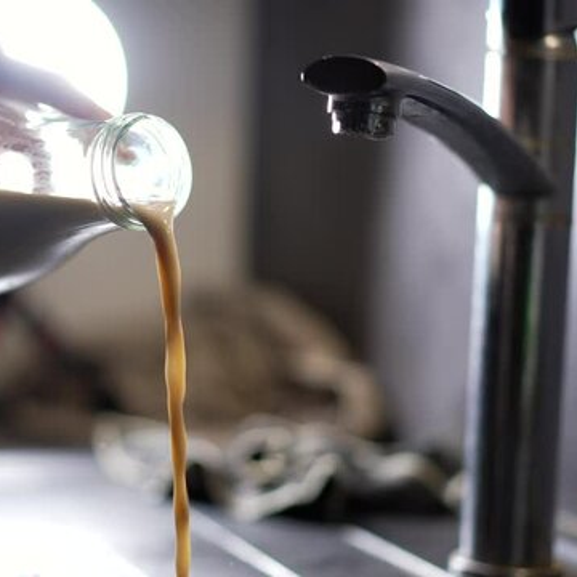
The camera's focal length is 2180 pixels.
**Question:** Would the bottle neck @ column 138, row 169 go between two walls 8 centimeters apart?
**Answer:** yes

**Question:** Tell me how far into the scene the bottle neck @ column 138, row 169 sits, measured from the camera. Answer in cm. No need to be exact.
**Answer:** 91

